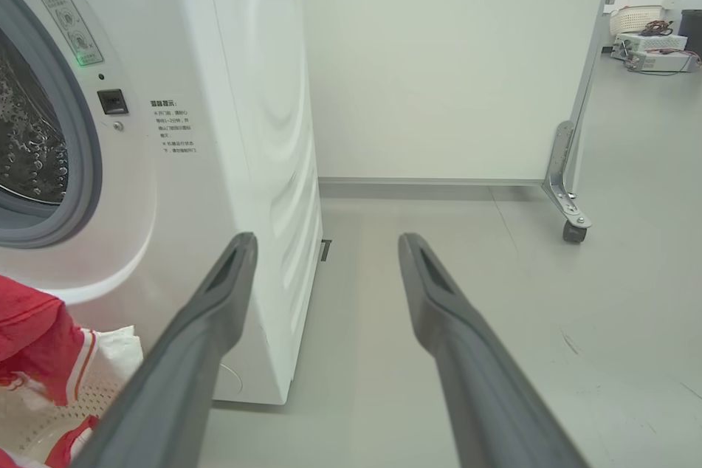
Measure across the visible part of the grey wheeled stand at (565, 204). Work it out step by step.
Actual size ≈ 25.8 cm
Edges: (555, 136), (572, 242)
Apparent size = sqrt((572 - 555)^2 + (242 - 136)^2) = 107 px
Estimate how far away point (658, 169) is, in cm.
107.3
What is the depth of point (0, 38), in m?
0.35
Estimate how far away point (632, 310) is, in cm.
64.6
